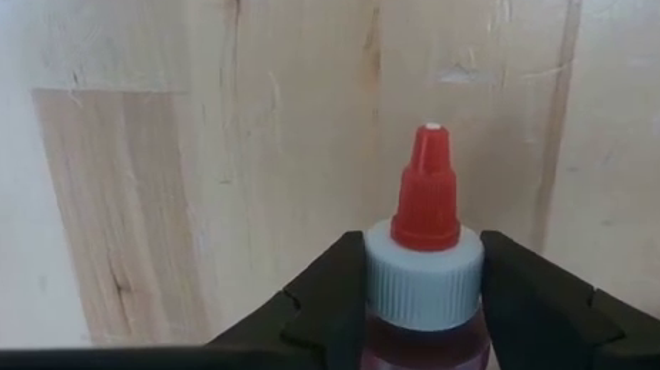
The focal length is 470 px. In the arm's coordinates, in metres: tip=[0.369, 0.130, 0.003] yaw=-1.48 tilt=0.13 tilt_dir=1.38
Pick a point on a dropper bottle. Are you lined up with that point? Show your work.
Dropper bottle: at (425, 342)
Where the gripper would land: (422, 247)
Offset right in the image ~ 0.002 m
Offset up in the image ~ -0.012 m
Image right, in the arm's axes = (cos(yaw), sin(yaw)) = (cos(-1.48), sin(-1.48)) = (0.091, -0.996)
Image up, in the arm's axes = (-sin(yaw), cos(yaw)) = (0.996, 0.091)
Move = offset right * image right + offset up * image up = 0.002 * (0.091, -0.996) + (-0.012) * (0.996, 0.091) = (-0.012, -0.003) m
Goal = tip + move = (0.369, 0.130) + (-0.012, -0.003) = (0.357, 0.127) m
Distance to move = sqrt((-0.012)**2 + (-0.003)**2) = 0.012 m
Lined up (within 0.02 m)? 0.012 < 0.02, so yes
